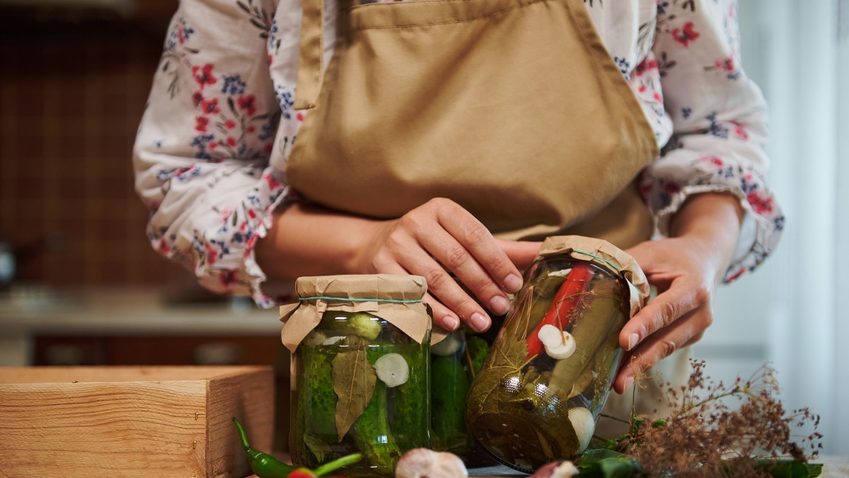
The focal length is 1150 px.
The length of the green rubber band near (361, 300) is about 8.4 cm.
The z-distance from the camera to the green rubber band near (361, 300) is 77.4 cm.
To fit around the red chili pepper in jar near (562, 305), the fingers should spread 1.7 cm.
